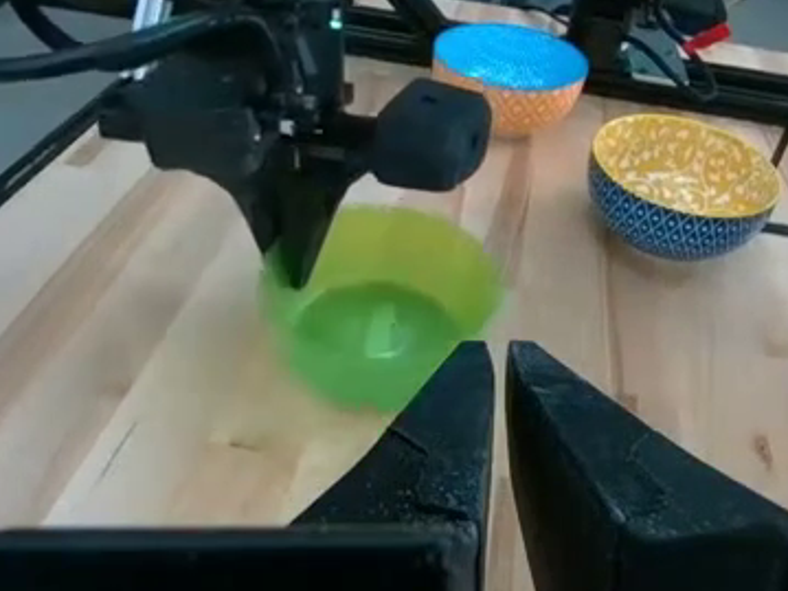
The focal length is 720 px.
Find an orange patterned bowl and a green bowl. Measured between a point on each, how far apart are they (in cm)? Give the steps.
Orange patterned bowl: at (514, 62), depth ≈ 58.3 cm
Green bowl: at (396, 302), depth ≈ 38.5 cm
Difference across the image ≈ 20.1 cm
Depth difference = 58.3 − 38.5 = 19.8 cm
Distance = √(difference across the image² + depth difference²) = √(20.1² + 19.8²) = 28.2 cm
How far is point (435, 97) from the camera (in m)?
0.311
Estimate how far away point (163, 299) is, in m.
0.383
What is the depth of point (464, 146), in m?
0.301
